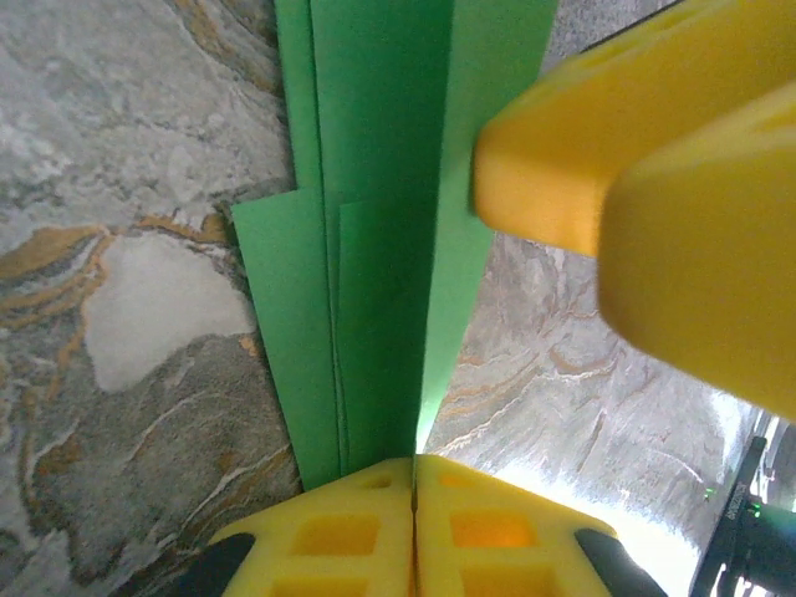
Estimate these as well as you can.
What is the Euclidean distance from the gripper fingertips to the thin bright green paper sheet at 393,83? Give it in cm. From the end effector fingertips to the thin bright green paper sheet at 393,83 it is 7.0 cm.
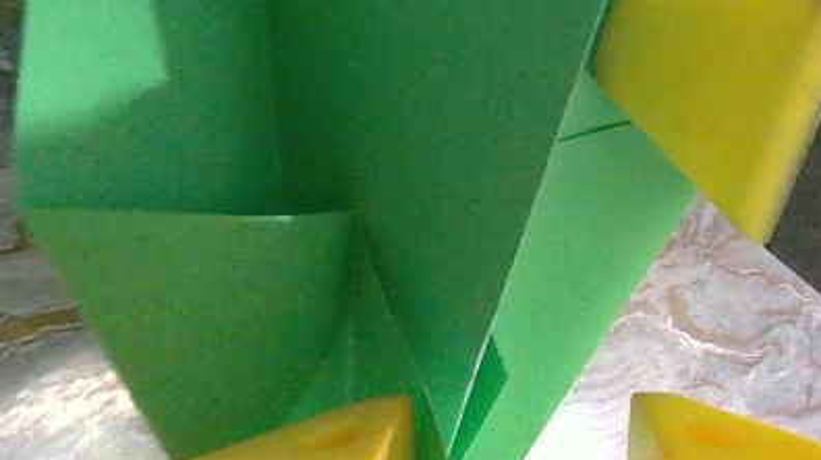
What is the Euclidean distance from the gripper fingertips to the green paper at 241,328? Give it in cm. From the end effector fingertips to the green paper at 241,328 it is 3.4 cm.
